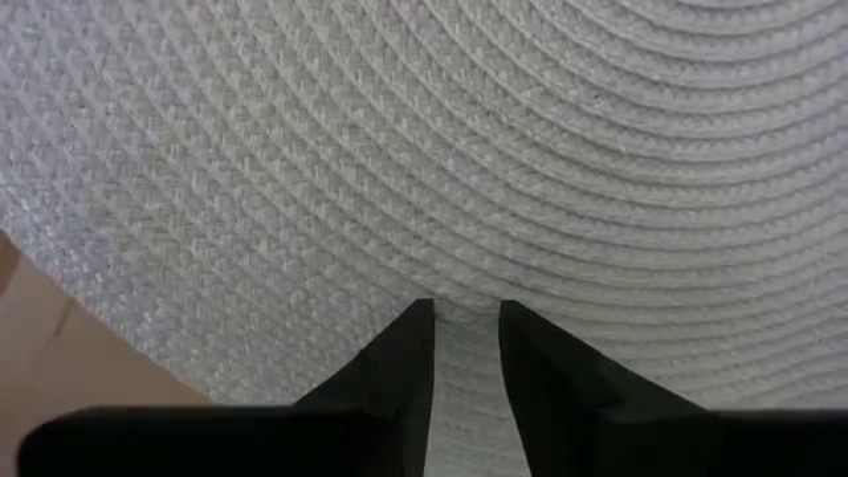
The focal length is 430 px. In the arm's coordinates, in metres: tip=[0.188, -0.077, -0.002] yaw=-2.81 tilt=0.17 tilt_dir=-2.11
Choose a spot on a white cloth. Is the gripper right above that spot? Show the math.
White cloth: at (293, 163)
Going straight down, the gripper lands at: (465, 312)
Error right in the picture ≈ -0.041 m
Error up in the picture ≈ 0.040 m
Picture right, in the arm's axes = (cos(yaw), sin(yaw)) = (cos(-2.81), sin(-2.81)) = (-0.946, -0.326)
Picture up, in the arm's axes = (-sin(yaw), cos(yaw)) = (0.326, -0.946)
Move = error right * picture right + error up * picture up = -0.041 * (-0.946, -0.326) + 0.040 * (0.326, -0.946) = (0.052, -0.024) m
Goal = tip + move = (0.188, -0.077) + (0.052, -0.024) = (0.240, -0.101) m
Length of the move = sqrt(0.052^2 + (-0.024)^2) = 0.057 m
Lined up (within 0.02 m)? 0.057 >= 0.02, so no
